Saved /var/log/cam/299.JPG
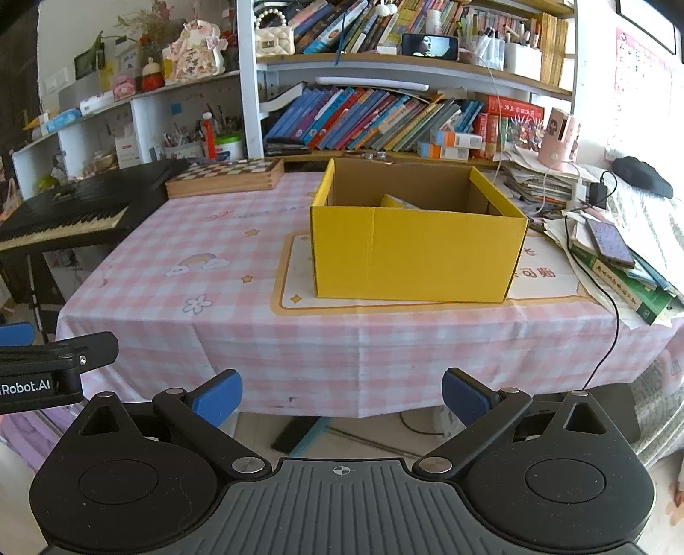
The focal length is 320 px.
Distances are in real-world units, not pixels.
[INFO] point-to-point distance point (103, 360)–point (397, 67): 95.9 cm
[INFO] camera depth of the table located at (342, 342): 36.4 cm
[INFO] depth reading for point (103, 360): 14.1 cm
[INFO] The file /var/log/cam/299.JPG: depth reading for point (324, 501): 4.7 cm
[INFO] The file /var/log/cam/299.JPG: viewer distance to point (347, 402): 44.3 cm
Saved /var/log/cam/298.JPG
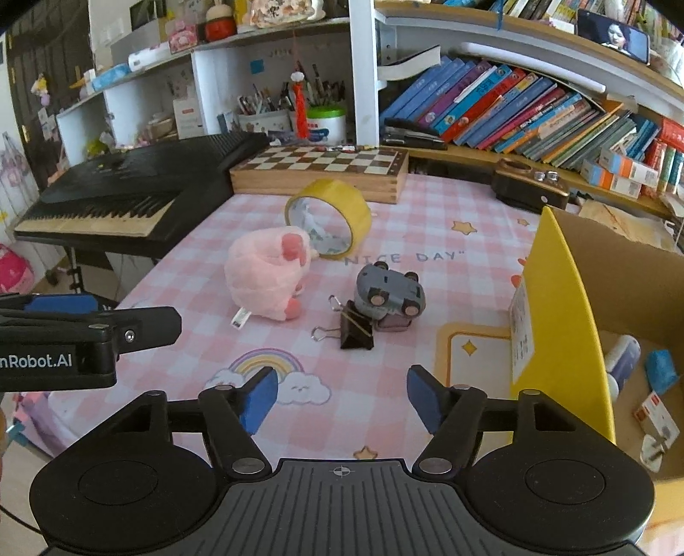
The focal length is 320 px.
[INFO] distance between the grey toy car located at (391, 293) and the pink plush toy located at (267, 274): 10.3 cm
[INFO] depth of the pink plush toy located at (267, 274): 26.1 cm
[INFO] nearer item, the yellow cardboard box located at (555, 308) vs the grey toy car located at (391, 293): the yellow cardboard box
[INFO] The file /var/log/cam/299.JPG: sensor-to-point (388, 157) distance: 74.1 cm
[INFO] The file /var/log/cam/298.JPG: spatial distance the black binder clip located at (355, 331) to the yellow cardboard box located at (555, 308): 15.8 cm
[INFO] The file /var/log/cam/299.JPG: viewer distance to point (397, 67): 73.9 cm
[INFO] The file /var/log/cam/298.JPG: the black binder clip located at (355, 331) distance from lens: 26.5 cm
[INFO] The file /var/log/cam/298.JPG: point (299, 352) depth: 27.0 cm
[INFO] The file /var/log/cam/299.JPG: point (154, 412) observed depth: 7.7 cm
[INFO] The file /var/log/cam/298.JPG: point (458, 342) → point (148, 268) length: 121.0 cm
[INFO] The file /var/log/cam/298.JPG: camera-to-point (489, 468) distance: 5.2 cm
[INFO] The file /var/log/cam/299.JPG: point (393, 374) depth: 39.9 cm
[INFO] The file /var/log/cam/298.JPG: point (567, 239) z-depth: 21.7 cm
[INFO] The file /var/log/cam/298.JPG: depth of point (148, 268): 109.3 cm
